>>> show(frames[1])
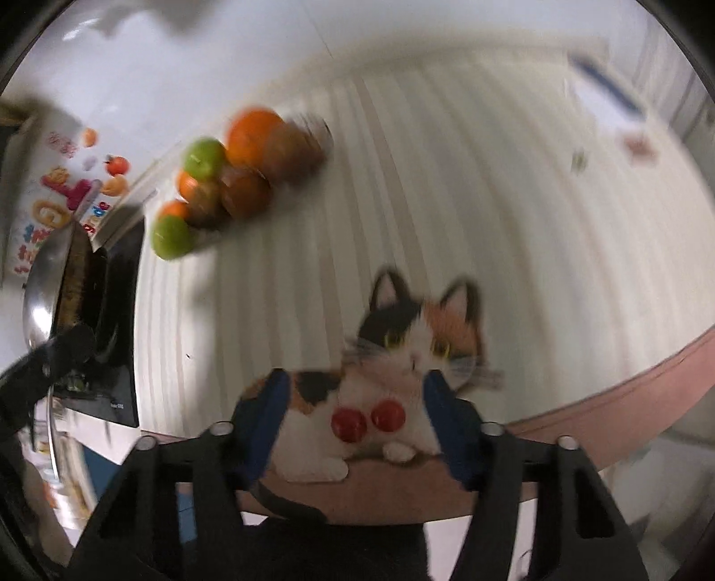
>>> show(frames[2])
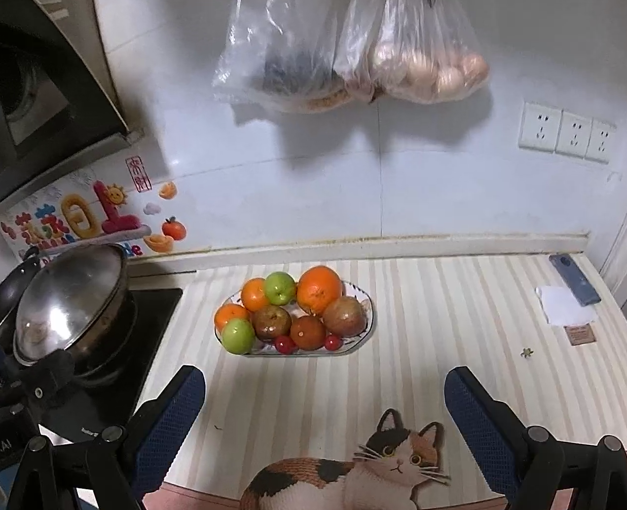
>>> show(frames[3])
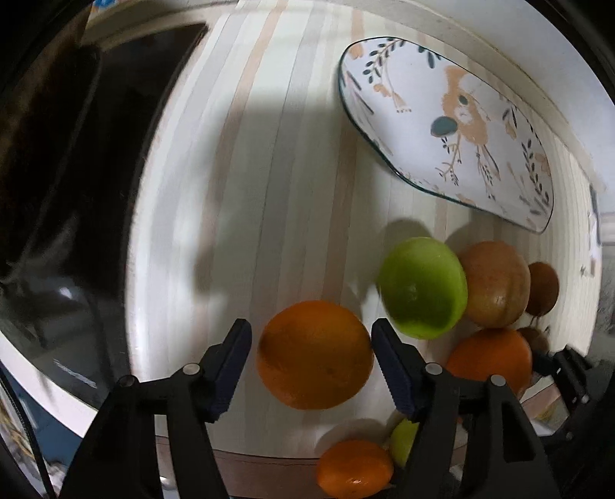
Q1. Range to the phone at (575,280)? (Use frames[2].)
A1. Maybe 48.2 centimeters.

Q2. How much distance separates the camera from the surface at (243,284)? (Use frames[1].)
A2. Looks like 28.9 centimeters.

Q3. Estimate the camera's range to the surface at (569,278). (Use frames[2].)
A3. Looks like 49.0 centimeters.

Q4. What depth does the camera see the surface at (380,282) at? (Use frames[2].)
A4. Depth: 57.5 centimeters.

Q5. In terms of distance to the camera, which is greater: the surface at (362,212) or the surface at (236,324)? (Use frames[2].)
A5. The surface at (362,212), by depth.

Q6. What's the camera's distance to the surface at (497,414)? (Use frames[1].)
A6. I'd say 18.8 centimeters.

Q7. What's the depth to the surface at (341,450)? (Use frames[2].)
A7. About 34.3 centimeters from the camera.

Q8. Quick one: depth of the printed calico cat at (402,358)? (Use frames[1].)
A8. 22.1 centimeters from the camera.

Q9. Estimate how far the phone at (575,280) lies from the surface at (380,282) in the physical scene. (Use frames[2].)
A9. ~45.4 centimeters

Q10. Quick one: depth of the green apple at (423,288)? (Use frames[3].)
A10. 10.6 centimeters or so.

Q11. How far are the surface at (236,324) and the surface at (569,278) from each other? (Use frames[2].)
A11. About 67.7 centimeters.

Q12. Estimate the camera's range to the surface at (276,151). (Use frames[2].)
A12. Maybe 50.7 centimeters.

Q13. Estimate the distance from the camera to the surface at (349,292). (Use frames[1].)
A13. I'd estimate 24.9 centimeters.

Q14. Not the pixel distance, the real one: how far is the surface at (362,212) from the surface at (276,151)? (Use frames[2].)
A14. I get 19.8 centimeters.

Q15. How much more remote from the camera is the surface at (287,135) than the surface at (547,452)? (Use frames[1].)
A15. Something like 16.5 centimeters.

